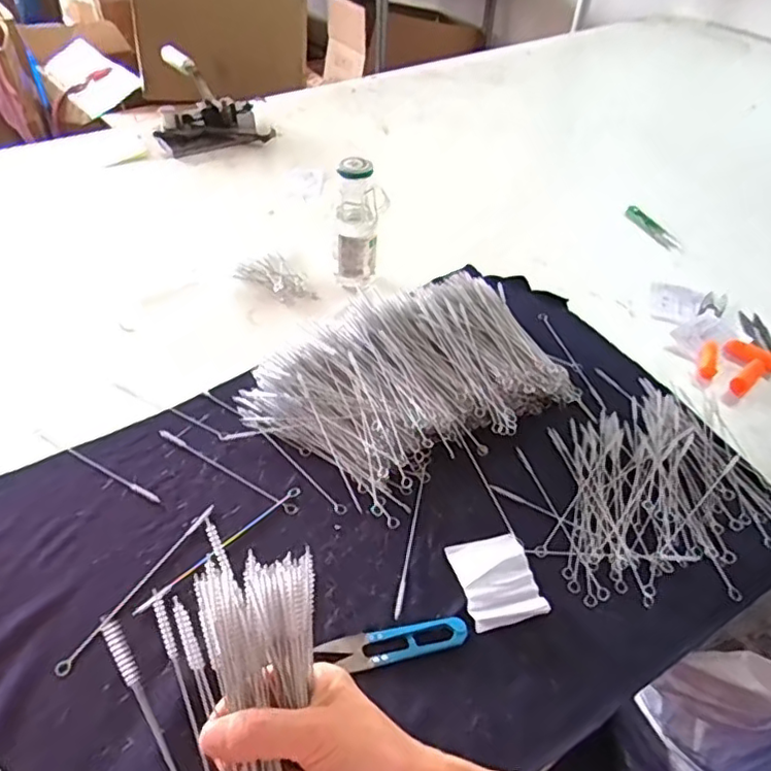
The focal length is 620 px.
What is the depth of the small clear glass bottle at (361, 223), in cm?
80.7
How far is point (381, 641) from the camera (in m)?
0.49
